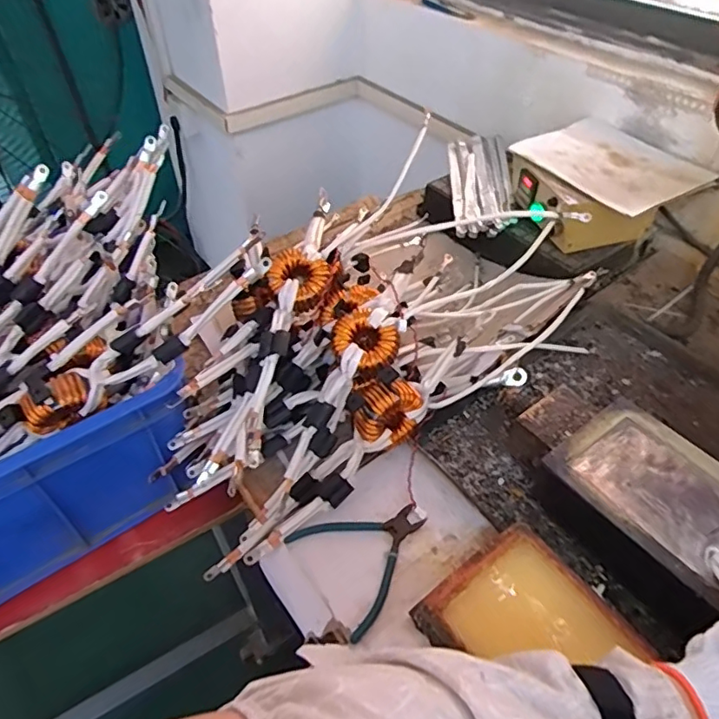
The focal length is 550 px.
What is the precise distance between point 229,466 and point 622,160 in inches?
30.90

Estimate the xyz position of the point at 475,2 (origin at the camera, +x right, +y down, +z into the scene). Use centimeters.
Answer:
(24.9, -76.7, 118.9)

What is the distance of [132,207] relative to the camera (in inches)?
27.05

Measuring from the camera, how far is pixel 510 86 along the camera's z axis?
1135 mm

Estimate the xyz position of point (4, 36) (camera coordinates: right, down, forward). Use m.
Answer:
(-0.681, -0.621, 1.063)

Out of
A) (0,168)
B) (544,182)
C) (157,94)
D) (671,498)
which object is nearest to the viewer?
(671,498)

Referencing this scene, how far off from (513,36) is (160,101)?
1.008 m

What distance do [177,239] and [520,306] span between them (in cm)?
155.5

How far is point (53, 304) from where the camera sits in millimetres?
675

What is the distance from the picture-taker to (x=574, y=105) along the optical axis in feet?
3.383

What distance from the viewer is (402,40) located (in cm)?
134.3

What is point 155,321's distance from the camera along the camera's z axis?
574mm

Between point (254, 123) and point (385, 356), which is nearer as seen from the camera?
point (385, 356)

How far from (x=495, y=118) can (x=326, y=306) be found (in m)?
0.727

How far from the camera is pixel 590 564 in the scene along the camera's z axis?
571 millimetres

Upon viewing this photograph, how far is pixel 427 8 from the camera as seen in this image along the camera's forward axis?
1243 mm

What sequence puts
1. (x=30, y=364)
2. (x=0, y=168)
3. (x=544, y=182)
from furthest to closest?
(x=0, y=168) > (x=544, y=182) > (x=30, y=364)

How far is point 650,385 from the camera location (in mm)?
747

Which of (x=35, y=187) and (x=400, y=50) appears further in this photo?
(x=400, y=50)

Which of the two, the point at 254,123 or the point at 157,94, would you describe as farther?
the point at 157,94

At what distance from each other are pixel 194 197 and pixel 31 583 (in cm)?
133.5

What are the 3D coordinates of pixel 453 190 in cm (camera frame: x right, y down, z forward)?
(17.2, -30.8, 101.0)

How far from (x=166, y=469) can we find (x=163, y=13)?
131.4cm
